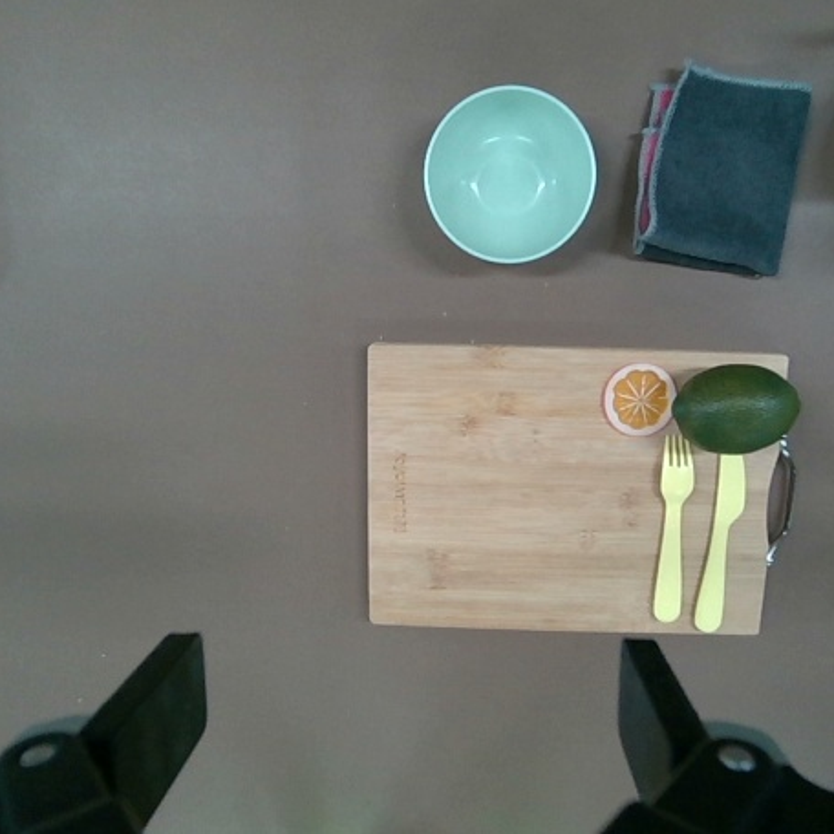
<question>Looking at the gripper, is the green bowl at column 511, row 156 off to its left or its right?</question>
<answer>right</answer>
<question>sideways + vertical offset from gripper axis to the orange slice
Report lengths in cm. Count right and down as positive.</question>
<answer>15.1, -2.0</answer>
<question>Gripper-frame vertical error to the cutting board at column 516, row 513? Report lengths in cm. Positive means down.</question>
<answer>8.2</answer>
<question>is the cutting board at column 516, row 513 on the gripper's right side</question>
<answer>yes</answer>
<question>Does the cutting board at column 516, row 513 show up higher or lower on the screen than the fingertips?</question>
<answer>higher</answer>
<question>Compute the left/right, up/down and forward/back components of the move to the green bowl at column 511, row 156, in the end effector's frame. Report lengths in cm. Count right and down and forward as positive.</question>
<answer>4.9, -19.7, 39.0</answer>
